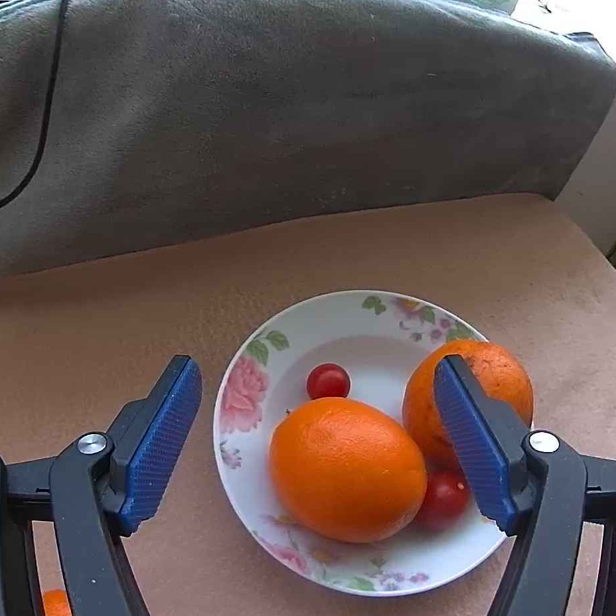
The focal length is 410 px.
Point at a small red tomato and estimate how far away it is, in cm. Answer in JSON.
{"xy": [327, 381], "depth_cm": 21.9}
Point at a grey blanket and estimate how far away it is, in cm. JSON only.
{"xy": [213, 105], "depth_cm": 21.3}
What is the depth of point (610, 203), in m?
0.536
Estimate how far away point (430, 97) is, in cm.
27.5
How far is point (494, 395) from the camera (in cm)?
17.0
